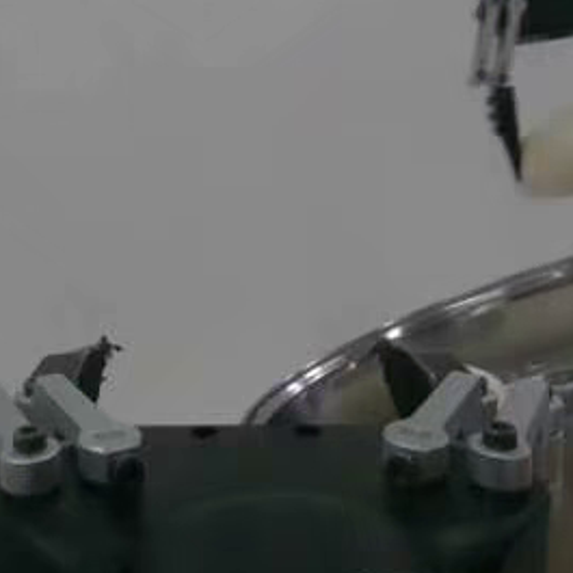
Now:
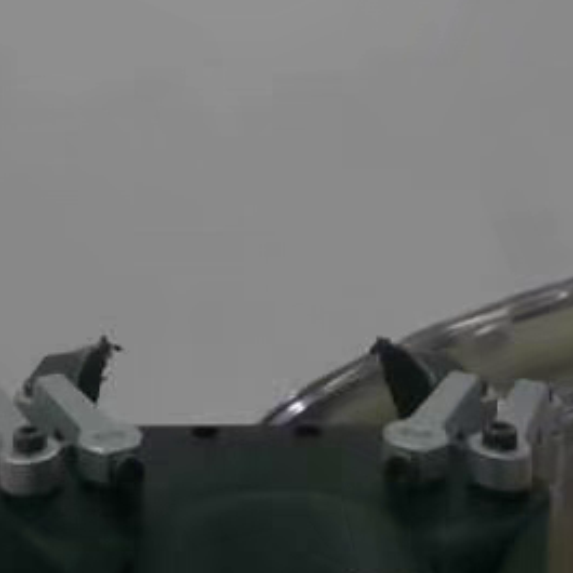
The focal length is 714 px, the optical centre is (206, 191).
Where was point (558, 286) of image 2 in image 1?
[554, 266]
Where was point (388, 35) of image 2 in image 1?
[379, 21]
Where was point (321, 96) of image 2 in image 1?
[313, 82]
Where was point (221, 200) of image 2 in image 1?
[216, 187]
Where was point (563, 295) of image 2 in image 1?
[558, 274]
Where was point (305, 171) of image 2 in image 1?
[300, 157]
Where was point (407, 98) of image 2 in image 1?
[399, 83]
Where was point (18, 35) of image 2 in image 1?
[11, 26]
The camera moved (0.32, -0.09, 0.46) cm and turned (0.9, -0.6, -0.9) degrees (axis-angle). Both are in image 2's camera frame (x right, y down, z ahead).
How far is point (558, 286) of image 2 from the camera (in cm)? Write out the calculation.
Match in image 1: (554, 266)
Lens distortion: small
Corrected for the turn = (554, 266) rotated by (-0.9, 0.6, 0.9) degrees = (563, 283)
Parallax in x = 563 - 558 = 5 px, too small to triangulate
Estimated depth: about 45.6 cm
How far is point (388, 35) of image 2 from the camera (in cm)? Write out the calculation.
Match in image 1: (379, 21)
Lens distortion: small
Corrected for the turn = (379, 21) rotated by (-0.9, 0.6, 0.9) degrees = (389, 35)
Parallax in x = 389 - 388 = 1 px, too small to triangulate
Estimated depth: about 80.6 cm
